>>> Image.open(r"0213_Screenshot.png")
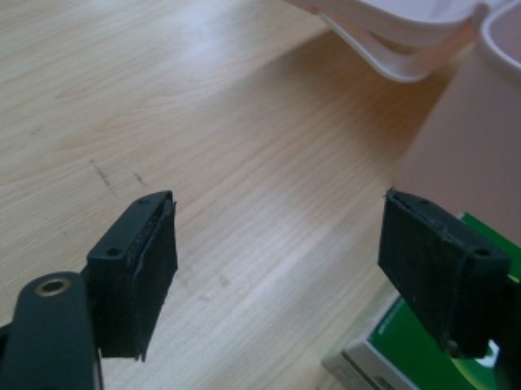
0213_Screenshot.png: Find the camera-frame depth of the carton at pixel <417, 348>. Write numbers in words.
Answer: fourteen centimetres
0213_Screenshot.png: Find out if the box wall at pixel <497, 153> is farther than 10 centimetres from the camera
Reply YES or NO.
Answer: YES
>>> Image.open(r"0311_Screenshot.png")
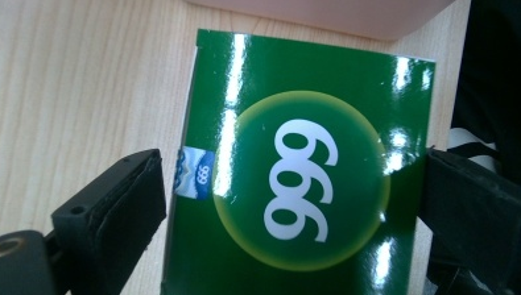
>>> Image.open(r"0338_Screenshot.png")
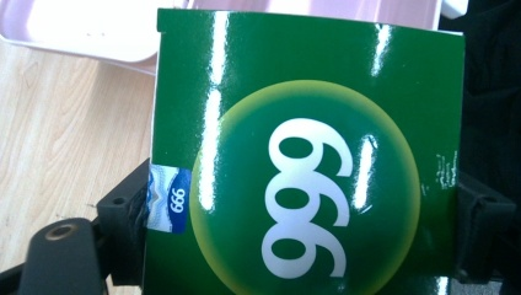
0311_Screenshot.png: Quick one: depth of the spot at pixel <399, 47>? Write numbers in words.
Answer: sixteen centimetres
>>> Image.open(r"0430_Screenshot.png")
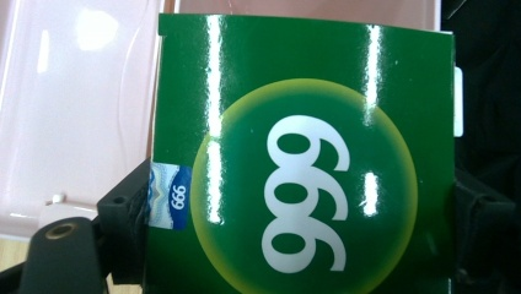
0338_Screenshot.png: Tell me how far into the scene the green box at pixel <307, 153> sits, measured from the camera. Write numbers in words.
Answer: seven centimetres
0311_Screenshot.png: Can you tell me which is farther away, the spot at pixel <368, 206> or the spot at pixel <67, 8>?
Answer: the spot at pixel <67, 8>
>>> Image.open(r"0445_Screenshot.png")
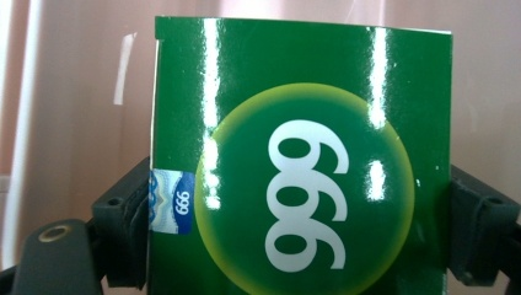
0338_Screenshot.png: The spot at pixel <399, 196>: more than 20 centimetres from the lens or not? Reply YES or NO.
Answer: NO
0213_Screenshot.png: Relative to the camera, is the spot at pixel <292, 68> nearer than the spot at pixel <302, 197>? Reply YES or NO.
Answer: NO
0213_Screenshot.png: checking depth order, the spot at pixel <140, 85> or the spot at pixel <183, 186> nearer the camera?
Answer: the spot at pixel <183, 186>
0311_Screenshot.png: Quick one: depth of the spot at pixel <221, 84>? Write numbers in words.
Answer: nine centimetres
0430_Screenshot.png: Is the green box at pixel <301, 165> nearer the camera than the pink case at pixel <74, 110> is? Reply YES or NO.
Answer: YES
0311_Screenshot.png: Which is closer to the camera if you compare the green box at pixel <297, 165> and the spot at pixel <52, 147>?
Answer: the green box at pixel <297, 165>
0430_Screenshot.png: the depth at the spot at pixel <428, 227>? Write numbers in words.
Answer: seven centimetres
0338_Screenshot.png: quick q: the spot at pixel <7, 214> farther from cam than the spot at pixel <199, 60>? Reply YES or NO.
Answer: YES
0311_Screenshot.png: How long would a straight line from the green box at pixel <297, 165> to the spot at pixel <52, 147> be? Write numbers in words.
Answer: sixteen centimetres
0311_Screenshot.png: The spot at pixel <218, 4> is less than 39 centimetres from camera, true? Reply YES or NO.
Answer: YES
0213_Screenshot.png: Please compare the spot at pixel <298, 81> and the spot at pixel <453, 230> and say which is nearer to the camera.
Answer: the spot at pixel <453, 230>
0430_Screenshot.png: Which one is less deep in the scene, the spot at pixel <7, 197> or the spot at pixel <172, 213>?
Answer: the spot at pixel <172, 213>
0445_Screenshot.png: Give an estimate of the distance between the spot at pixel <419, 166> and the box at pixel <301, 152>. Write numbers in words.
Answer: three centimetres
